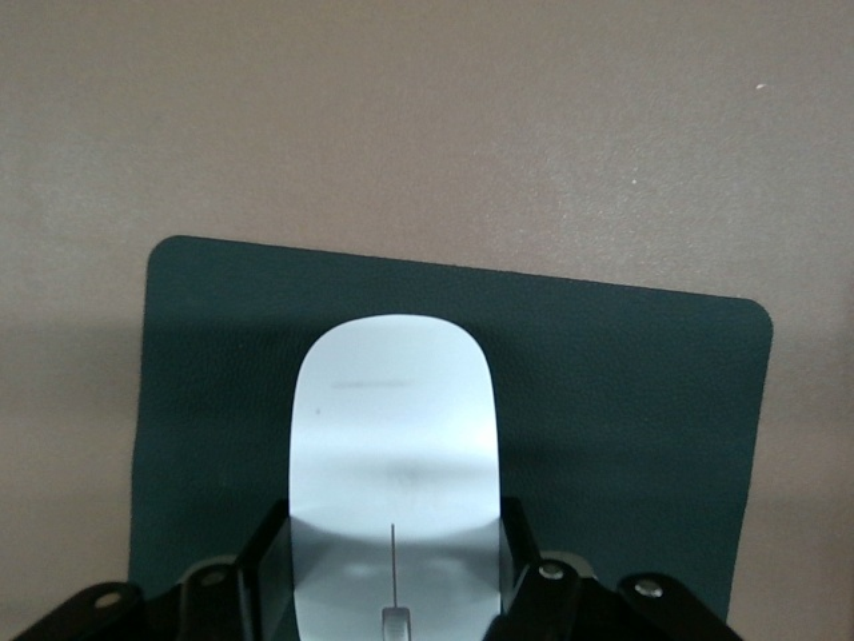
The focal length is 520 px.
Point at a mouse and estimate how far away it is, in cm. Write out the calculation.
Pixel: (395, 460)
Endpoints: (290, 478), (499, 478)
Apparent size = 499 - 290 = 209 px
Physical size ~ 5.7 cm
Distance = focal length * physical size / apparent size = 520 * 5.7 / 209 = 14.2 cm
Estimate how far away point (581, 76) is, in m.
0.166
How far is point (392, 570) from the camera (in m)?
0.138
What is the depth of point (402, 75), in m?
0.166
